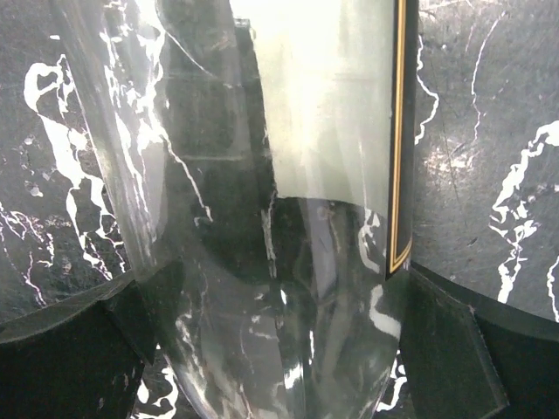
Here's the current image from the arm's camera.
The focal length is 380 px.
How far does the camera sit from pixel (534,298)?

About 16.2 centimeters from the camera.

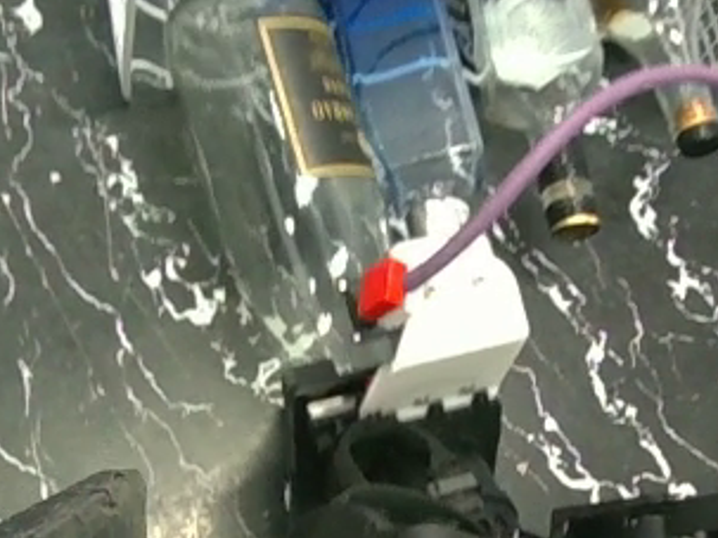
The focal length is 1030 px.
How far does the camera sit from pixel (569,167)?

About 57.5 centimeters from the camera.

